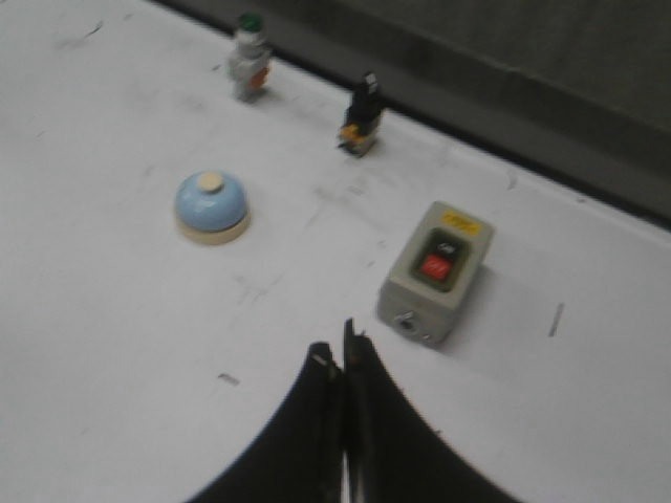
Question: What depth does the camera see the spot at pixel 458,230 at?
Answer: 39.8 centimeters

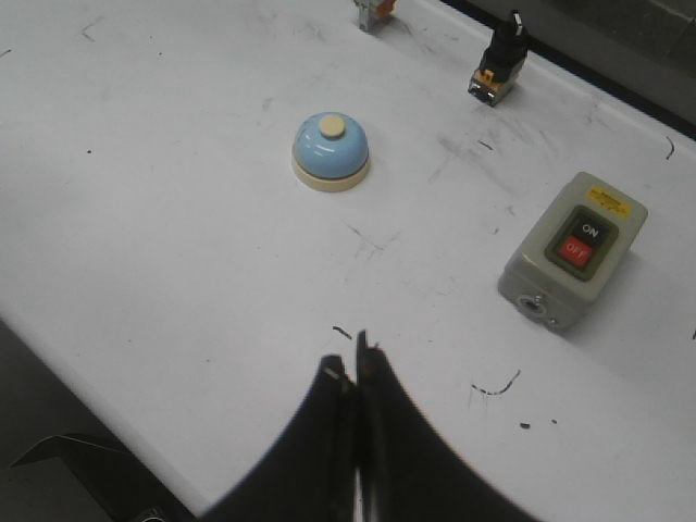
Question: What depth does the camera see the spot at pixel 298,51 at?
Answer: 49.8 centimeters

